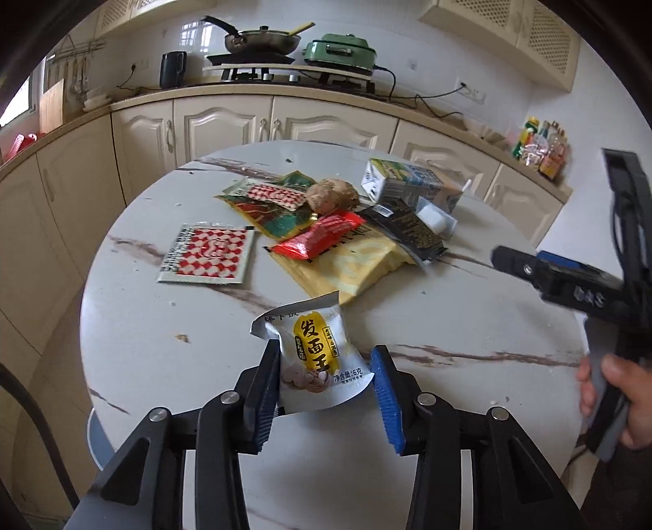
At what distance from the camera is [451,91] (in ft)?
3.342

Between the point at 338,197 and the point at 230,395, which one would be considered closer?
the point at 230,395

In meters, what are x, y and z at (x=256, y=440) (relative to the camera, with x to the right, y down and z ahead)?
(-0.021, 0.050, 0.061)

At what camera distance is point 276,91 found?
698mm

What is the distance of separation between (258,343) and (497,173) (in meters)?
1.089

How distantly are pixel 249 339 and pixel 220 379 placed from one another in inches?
1.15

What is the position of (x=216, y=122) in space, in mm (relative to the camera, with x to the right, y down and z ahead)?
(-424, -574, 775)

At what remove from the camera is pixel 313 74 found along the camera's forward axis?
79.5 cm

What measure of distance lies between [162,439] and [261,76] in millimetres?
1158

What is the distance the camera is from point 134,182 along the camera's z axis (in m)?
0.936

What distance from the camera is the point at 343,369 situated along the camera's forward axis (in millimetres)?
111

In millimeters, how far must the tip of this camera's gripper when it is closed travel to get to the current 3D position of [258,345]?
39

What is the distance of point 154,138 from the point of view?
2.618ft

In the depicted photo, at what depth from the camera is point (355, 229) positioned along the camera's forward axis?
0.637 ft

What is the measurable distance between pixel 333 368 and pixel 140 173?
1.316 metres

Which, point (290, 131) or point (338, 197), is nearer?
point (338, 197)

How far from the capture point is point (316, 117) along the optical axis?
2.506ft

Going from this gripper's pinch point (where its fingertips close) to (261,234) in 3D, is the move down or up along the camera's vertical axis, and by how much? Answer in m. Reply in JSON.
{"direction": "up", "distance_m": 0.067}

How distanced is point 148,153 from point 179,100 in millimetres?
302

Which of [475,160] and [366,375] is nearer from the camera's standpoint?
[366,375]

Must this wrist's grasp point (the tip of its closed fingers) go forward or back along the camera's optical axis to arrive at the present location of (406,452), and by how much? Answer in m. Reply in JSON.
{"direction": "back", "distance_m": 0.071}

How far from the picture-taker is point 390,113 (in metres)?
0.731

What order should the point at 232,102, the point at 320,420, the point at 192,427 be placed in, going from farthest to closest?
the point at 232,102 > the point at 320,420 > the point at 192,427

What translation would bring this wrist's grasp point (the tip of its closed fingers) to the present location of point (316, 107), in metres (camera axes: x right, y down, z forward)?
(-0.037, -0.607, 0.608)

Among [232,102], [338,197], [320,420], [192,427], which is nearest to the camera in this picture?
[192,427]

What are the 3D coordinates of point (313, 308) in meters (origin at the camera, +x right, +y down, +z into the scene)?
(-0.007, 0.018, 0.127)

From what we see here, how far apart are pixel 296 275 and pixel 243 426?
4.56 inches
